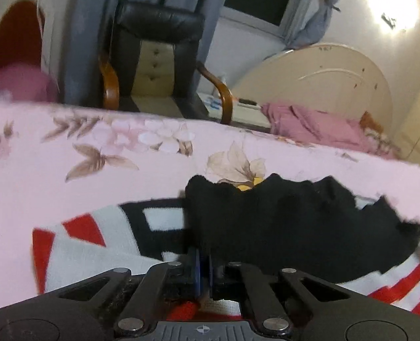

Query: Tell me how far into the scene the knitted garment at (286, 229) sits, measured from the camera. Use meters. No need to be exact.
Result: The camera sees the knitted garment at (286, 229) at a depth of 0.2 m.
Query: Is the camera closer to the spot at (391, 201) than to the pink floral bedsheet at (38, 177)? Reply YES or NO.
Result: NO
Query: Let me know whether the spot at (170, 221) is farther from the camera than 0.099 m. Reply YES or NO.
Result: YES
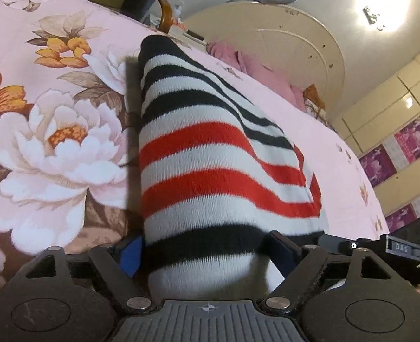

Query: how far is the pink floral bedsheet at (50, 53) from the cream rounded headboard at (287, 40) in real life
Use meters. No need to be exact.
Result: As the crow flies, the cream rounded headboard at (287, 40) to the pink floral bedsheet at (50, 53) is 1.9 m.
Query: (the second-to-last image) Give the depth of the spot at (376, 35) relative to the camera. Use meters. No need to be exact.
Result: Looking through the camera, the spot at (376, 35) is about 1.5 m away.
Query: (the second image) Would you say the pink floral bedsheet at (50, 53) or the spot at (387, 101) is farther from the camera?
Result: Between the pink floral bedsheet at (50, 53) and the spot at (387, 101), the one lying at greater depth is the spot at (387, 101).
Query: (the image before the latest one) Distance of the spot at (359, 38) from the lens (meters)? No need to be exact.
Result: The spot at (359, 38) appears at a camera distance of 1.5 m.
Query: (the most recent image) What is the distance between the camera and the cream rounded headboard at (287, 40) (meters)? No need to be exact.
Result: The camera is separated from the cream rounded headboard at (287, 40) by 1.6 m.
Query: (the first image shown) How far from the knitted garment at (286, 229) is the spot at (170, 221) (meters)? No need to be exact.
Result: The direct distance between the spot at (170, 221) and the knitted garment at (286, 229) works out to 0.1 m.
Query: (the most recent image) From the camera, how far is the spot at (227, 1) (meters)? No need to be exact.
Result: Looking through the camera, the spot at (227, 1) is about 1.3 m away.
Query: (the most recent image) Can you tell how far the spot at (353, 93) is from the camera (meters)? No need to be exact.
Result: The scene depth at the spot at (353, 93) is 2.3 m.
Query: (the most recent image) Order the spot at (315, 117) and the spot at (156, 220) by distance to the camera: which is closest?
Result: Out of the spot at (315, 117) and the spot at (156, 220), closest to the camera is the spot at (156, 220).
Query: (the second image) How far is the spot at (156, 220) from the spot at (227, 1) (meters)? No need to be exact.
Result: The actual distance between the spot at (156, 220) and the spot at (227, 1) is close to 1.7 m.
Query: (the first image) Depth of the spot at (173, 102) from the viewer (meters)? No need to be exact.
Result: The spot at (173, 102) is at a depth of 1.2 m.
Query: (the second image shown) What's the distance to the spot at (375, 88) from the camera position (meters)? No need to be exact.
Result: The distance from the camera to the spot at (375, 88) is 2.3 m.
